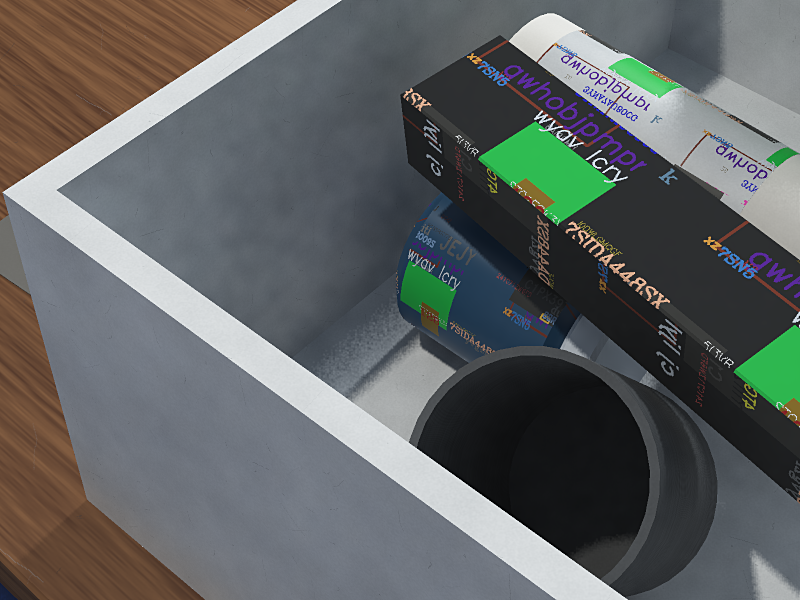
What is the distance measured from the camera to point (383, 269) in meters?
0.65

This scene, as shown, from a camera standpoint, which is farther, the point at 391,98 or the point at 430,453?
the point at 391,98

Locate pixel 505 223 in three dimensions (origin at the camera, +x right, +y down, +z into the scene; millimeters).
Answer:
(37, -27, 519)

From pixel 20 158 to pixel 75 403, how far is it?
22.9cm

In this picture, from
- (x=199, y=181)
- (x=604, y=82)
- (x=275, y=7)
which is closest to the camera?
(x=199, y=181)

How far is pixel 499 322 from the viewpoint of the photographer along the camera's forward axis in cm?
57.0

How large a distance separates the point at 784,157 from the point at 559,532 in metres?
0.16

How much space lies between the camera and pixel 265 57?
50.7cm

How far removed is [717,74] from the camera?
2.485 ft

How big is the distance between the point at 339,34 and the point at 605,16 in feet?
0.67

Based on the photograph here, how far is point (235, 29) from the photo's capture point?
78.6cm

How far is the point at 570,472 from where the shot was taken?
551 millimetres

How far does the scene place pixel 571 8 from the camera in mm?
664

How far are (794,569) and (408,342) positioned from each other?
0.19m

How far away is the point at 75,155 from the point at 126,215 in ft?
0.10

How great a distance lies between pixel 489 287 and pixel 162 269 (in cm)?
17.2

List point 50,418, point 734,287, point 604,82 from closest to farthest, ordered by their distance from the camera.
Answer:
point 734,287, point 604,82, point 50,418

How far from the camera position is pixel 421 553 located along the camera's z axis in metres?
0.40

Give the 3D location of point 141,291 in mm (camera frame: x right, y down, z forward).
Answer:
(-76, -2, 430)

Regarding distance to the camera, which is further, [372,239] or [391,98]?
[372,239]

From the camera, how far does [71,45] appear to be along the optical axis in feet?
2.55

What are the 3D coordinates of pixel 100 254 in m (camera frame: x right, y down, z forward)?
(-0.090, -0.014, 0.440)

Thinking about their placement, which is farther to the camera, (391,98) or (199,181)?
(391,98)
